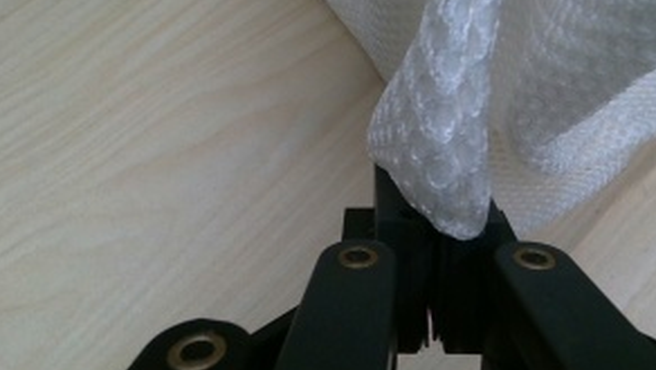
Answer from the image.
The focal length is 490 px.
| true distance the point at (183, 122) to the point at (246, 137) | 2.4cm |
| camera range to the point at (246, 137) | 18.2cm |
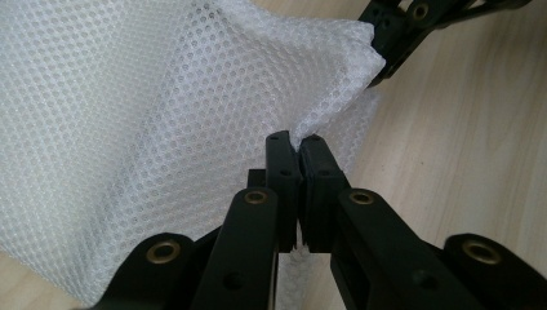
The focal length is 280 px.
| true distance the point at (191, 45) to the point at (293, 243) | 10.8cm |
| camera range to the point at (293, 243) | 8.5cm |
